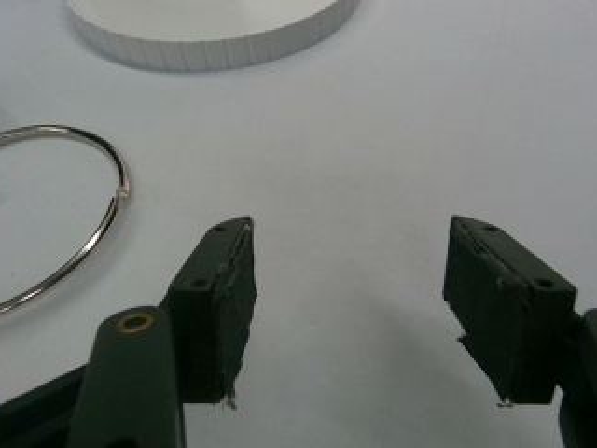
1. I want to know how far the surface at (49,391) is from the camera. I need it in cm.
6.2
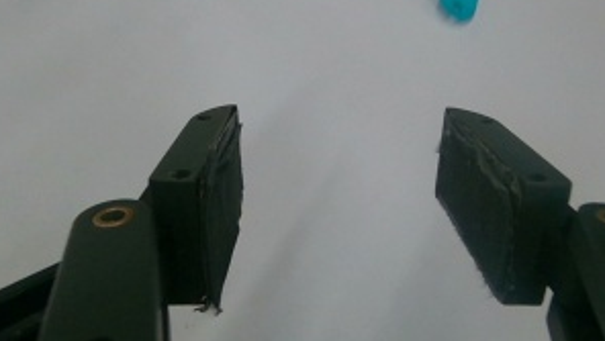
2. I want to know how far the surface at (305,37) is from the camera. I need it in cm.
20.2
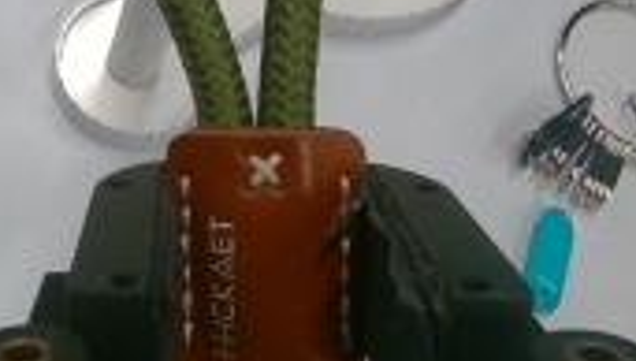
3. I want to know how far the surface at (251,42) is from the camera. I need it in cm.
33.9
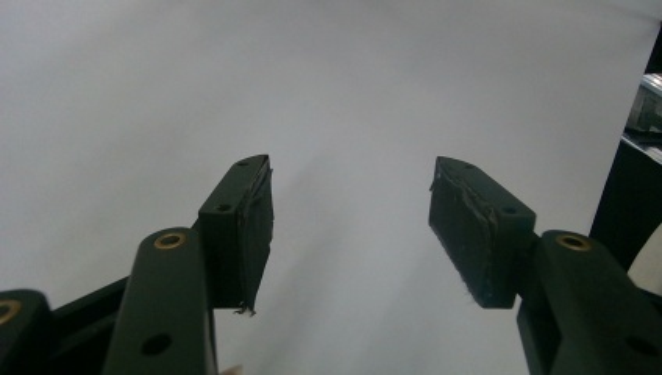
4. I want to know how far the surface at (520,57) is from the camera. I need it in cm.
26.2
